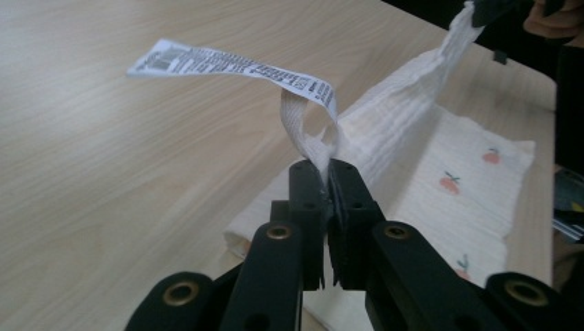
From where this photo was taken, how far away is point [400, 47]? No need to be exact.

Roughly 420 millimetres.

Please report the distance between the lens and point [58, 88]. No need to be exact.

Roughly 237 millimetres.

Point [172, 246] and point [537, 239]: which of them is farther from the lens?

Point [537, 239].

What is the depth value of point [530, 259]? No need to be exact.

Roughly 223 millimetres.

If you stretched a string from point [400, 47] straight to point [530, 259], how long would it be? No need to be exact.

Roughly 310 millimetres.

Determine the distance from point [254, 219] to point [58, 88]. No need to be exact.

Roughly 195 millimetres.

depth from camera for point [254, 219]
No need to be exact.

Roughly 188 millimetres.

